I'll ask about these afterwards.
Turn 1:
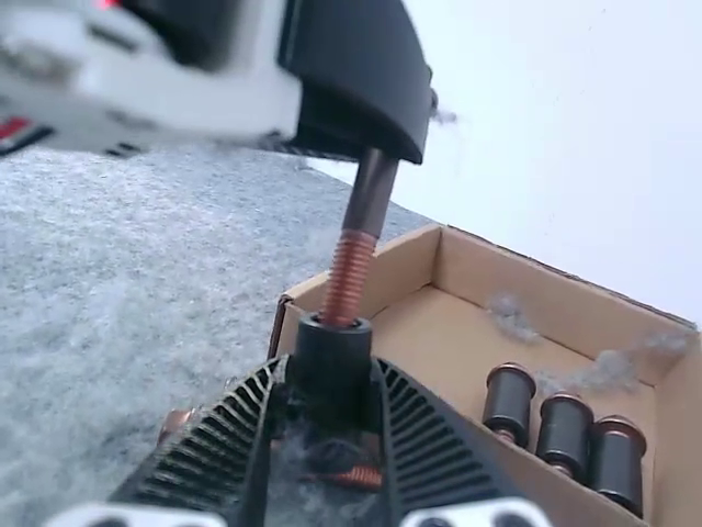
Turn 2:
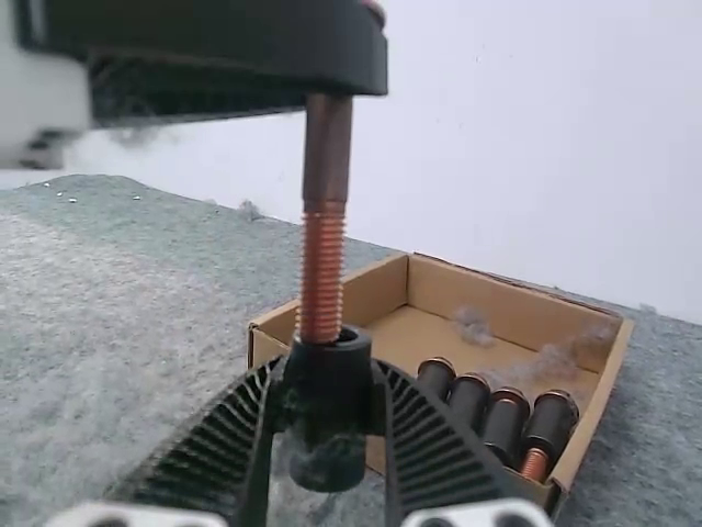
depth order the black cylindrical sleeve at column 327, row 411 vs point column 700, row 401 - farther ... point column 700, row 401
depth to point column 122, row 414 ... 10.2 inches
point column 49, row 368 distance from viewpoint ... 11.6 inches
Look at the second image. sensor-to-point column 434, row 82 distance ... 16.5 inches
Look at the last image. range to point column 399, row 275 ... 14.4 inches
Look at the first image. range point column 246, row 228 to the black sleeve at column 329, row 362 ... 9.6 inches
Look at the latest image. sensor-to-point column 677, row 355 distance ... 13.2 inches
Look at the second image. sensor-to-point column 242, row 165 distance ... 22.1 inches
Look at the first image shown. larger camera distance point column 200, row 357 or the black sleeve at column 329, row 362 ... point column 200, row 357
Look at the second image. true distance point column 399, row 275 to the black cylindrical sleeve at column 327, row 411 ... 10.3 inches
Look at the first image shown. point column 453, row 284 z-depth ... 12.3 inches
